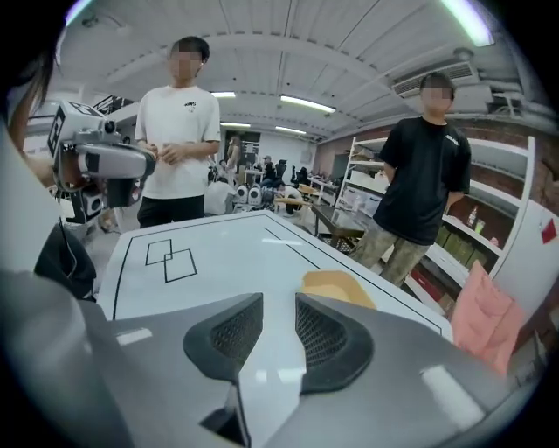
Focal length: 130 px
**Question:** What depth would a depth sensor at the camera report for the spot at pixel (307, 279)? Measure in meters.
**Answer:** 0.25

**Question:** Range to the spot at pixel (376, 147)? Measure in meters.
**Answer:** 2.16

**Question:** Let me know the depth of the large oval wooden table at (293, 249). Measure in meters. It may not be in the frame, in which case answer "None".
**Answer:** None

